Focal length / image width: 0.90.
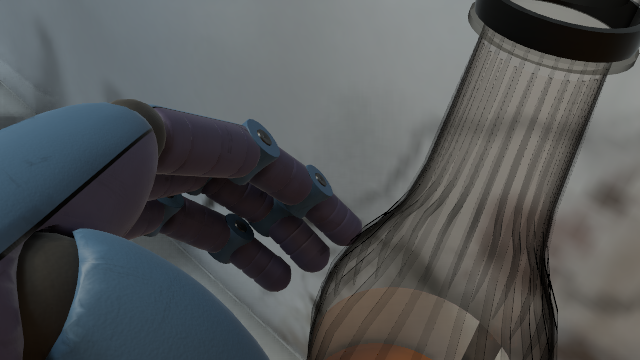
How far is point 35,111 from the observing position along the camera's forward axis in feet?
1.656

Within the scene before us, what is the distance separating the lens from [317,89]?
248mm

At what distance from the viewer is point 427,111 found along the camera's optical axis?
8.36 inches

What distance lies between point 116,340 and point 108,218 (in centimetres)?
2.8

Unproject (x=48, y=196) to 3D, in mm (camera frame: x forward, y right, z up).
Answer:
(89, -42, -3)

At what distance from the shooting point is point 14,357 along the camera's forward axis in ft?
0.241

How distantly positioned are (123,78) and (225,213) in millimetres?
111

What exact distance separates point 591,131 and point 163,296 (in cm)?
14.0

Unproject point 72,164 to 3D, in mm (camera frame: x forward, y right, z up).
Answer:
(98, -42, 3)

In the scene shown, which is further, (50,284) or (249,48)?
(249,48)

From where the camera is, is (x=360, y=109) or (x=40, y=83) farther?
(x=40, y=83)

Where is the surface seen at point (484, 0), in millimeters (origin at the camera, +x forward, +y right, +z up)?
(113, 32, 35)

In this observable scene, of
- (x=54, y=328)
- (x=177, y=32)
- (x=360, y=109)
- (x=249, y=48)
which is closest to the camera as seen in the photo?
(x=54, y=328)

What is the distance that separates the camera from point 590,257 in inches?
7.46

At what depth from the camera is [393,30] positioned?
209 millimetres

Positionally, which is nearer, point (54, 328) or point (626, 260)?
point (54, 328)

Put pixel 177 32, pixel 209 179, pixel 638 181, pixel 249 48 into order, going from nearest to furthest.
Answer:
1. pixel 638 181
2. pixel 209 179
3. pixel 249 48
4. pixel 177 32

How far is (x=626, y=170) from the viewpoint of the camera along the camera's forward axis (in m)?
0.170

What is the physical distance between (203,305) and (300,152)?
185mm

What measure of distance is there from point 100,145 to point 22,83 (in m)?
0.456

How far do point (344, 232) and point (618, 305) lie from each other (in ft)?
0.309

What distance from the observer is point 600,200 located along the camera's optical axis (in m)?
0.180

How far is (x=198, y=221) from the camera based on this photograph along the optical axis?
20.4 centimetres
